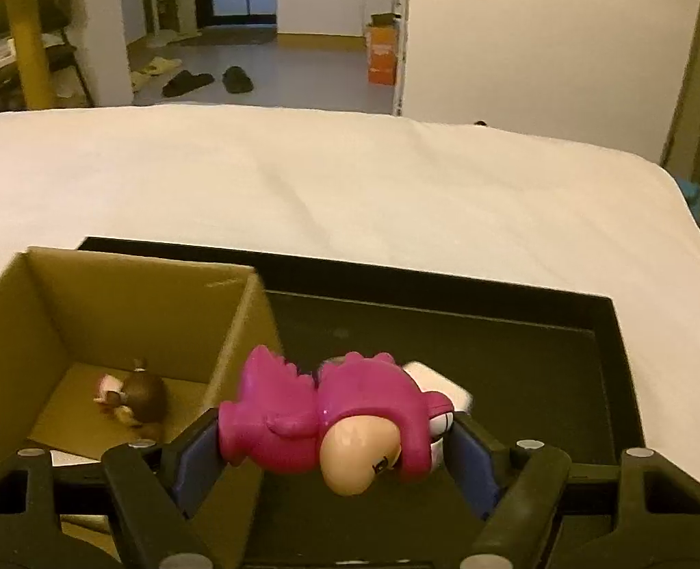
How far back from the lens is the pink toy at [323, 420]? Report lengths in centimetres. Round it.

That's 12 cm.

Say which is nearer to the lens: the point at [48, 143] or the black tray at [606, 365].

It looks like the black tray at [606, 365] is nearer.

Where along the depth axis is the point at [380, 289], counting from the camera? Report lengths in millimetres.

Roughly 355 mm.

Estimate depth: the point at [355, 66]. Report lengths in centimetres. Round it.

It's about 227 cm away.

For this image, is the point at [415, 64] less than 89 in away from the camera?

Yes

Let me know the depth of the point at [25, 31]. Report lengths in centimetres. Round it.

About 87 cm.

